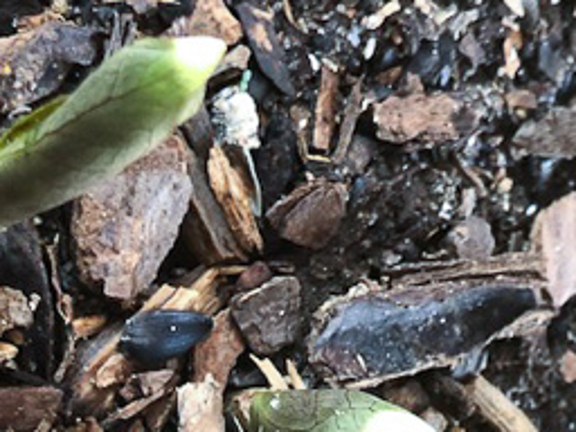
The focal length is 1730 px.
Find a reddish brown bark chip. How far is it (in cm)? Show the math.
Position in the image: (568, 244)
Edge pixels: (559, 307), (572, 194)
Size in the image = √((572 − 559)² + (307 − 194)²) = 114 px
Real size ≈ 2.2 cm
Depth = focal length × real size ÷ size in the image = 1730 × 2.2 ÷ 114 = 33.4 cm
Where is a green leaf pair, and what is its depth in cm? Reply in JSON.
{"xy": [70, 142], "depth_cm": 24.0}
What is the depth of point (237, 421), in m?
0.299
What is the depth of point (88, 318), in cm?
29.1
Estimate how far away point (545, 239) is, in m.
0.335
